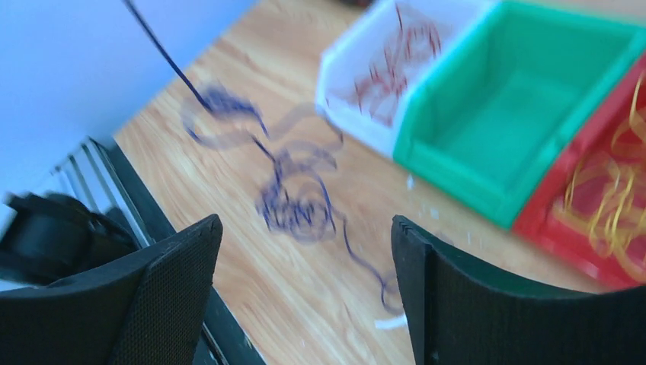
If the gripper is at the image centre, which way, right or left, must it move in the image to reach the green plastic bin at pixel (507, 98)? right
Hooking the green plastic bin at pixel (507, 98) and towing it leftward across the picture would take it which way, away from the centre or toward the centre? toward the centre
